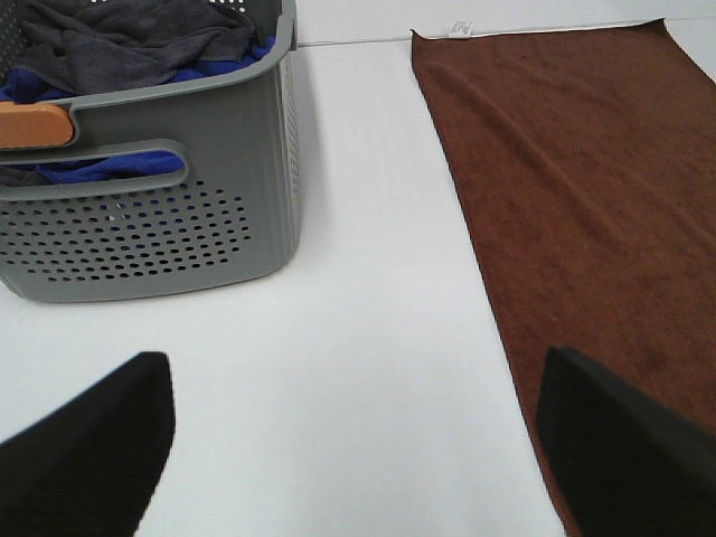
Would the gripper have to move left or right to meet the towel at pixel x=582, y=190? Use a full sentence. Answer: Measured against the claw, the towel at pixel x=582, y=190 lies right.
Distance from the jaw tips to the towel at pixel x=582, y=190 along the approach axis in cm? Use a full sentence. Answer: The approach-axis offset between the TCP and the towel at pixel x=582, y=190 is 39.1 centimetres.
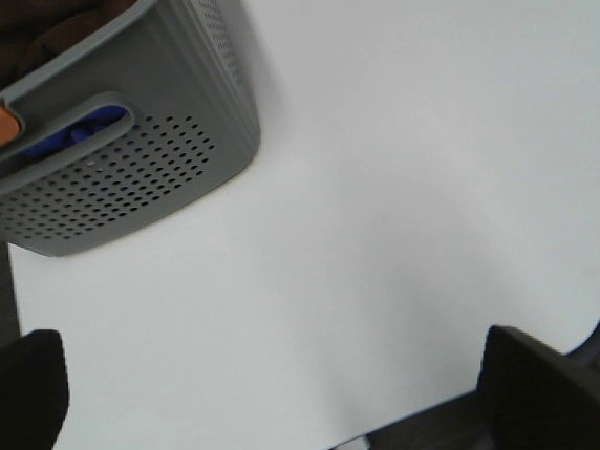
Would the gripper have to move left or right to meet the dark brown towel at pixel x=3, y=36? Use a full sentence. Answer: Measured against the claw, the dark brown towel at pixel x=3, y=36 lies left.
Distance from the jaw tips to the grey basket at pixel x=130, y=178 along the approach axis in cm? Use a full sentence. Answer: The approach-axis offset between the TCP and the grey basket at pixel x=130, y=178 is 26.8 centimetres.
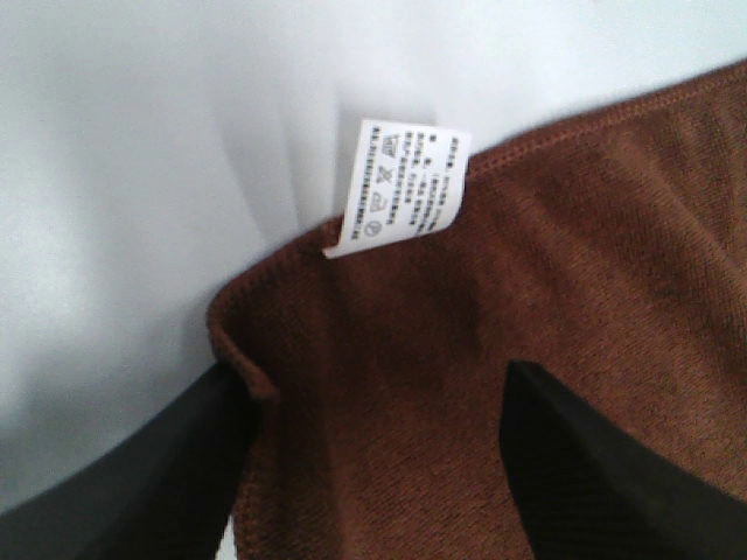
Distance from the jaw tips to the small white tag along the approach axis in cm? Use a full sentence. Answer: The approach-axis offset between the TCP and the small white tag is 0.8 centimetres.
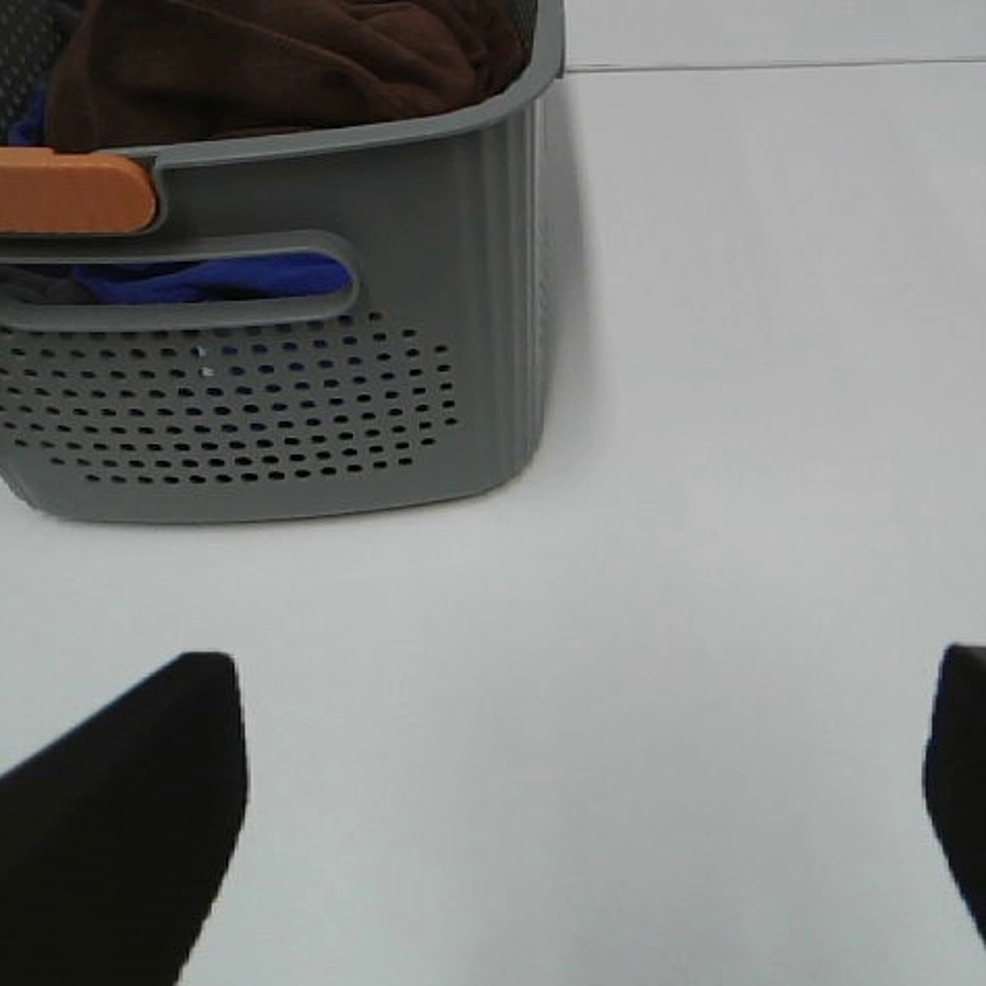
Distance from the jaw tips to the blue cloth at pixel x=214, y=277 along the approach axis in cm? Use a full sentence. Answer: The approach-axis offset between the TCP and the blue cloth is 24.8 centimetres.
